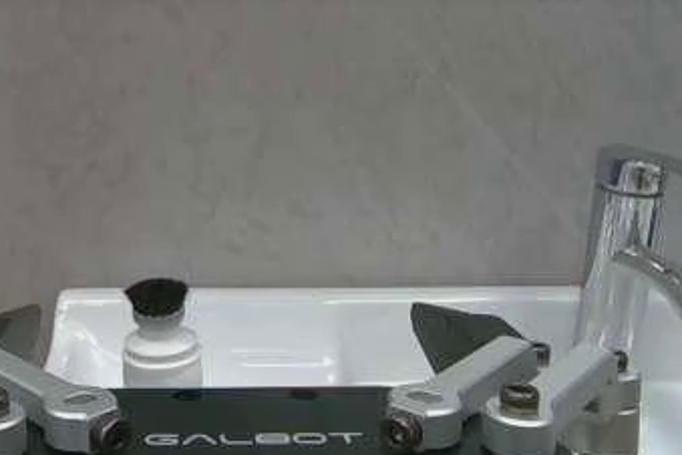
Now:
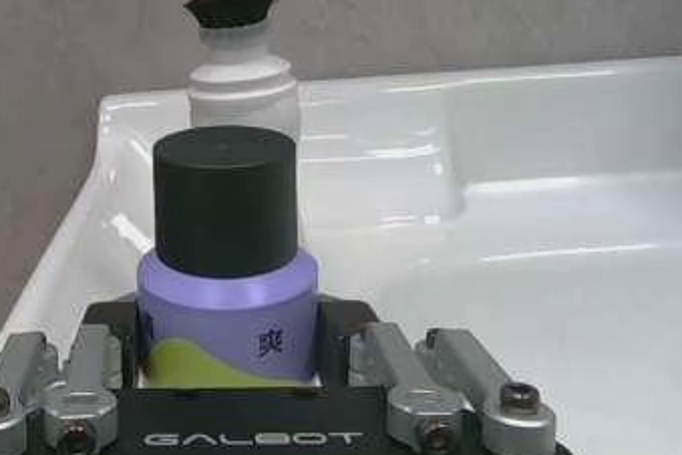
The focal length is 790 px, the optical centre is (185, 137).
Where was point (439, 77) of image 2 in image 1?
[335, 293]
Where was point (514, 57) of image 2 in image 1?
[397, 277]
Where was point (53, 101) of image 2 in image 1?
[19, 289]
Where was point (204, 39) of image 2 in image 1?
[136, 320]
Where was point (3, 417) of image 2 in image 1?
on the gripper
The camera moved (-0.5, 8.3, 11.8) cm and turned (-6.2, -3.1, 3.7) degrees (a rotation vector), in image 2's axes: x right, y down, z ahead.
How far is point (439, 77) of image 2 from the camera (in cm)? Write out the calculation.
Same point in image 1: (335, 293)
Lens distortion: small
Without the rotation = (335, 293) rotated by (6.2, 3.1, -3.7) degrees = (384, 196)
Shift in y = 196 − 77 = 119 px
Pixels from centre = 196 − 137 = 59 px
Depth = (focal length × move down − pixels from centre × move ahead) / shift = (790 × 8.3 − 59 × 11.8) / 119 = (6557 − 696.2) / 119 = 5860.8 / 119 = 49.3 cm
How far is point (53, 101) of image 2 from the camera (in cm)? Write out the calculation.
Same point in image 1: (19, 289)
Lens distortion: small
Without the rotation = (19, 289) rotated by (6.2, 3.1, -3.7) degrees = (73, 210)
Shift in y = 210 − 101 = 109 px
Pixels from centre = 210 − 137 = 73 px
Depth = (focal length × move down − pixels from centre × move ahead) / shift = (790 × 8.3 − 73 × 11.8) / 109 = (6557 − 861.4) / 109 = 5695.6 / 109 = 52.3 cm
